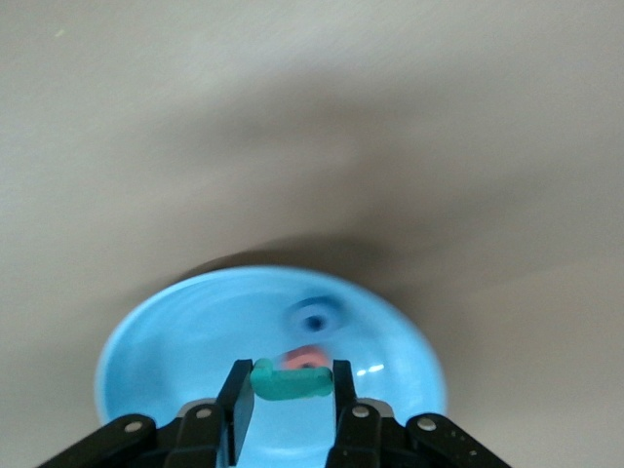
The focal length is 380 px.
Okay, the spot at (463, 215) versus the spot at (268, 18): which one's closer to the camera?
=> The spot at (268, 18).
Okay, the spot at (535, 128) versus the spot at (50, 305): which one's closer to the camera?
=> The spot at (535, 128).
I'd like to know the distance between the spot at (535, 128) and the spot at (455, 215). Answer in inches. A rough figure will do. Write numbers in words.
=> Two inches.
Based on this photo, what's the distance between the spot at (463, 215) and the spot at (42, 250) (inches)? A rough figure will do. Write numbers in words.
=> Nine inches.
need distance the spot at (268, 18) to the spot at (427, 144)
Answer in inches. A rough figure will do. Write numbers in words.
=> Four inches.
